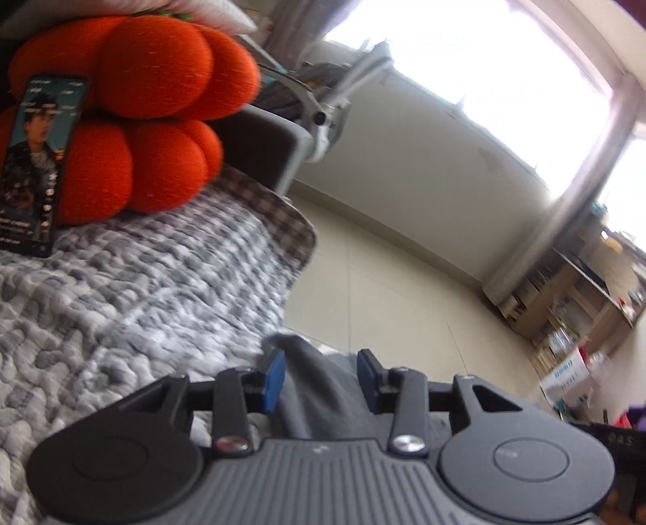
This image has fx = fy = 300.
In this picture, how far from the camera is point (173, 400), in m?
0.074

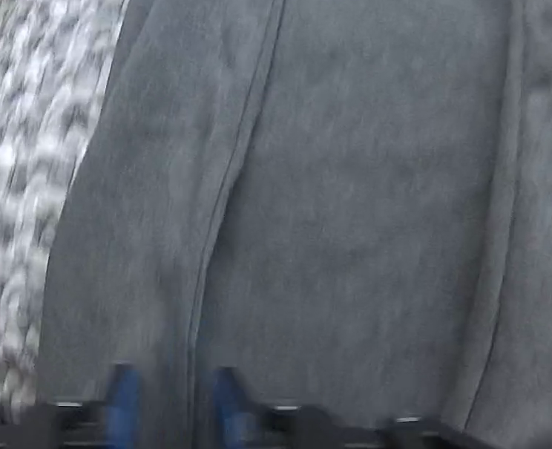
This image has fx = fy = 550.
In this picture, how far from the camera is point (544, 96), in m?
0.145

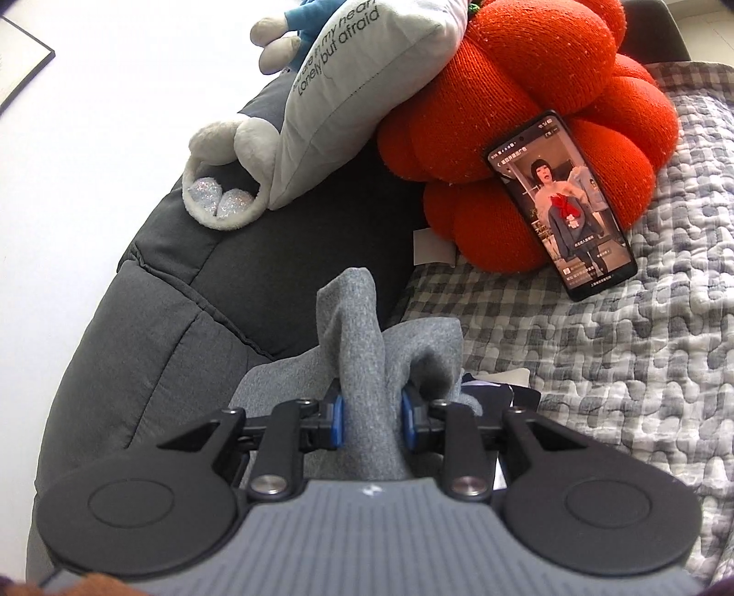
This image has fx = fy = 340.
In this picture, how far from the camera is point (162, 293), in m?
0.426

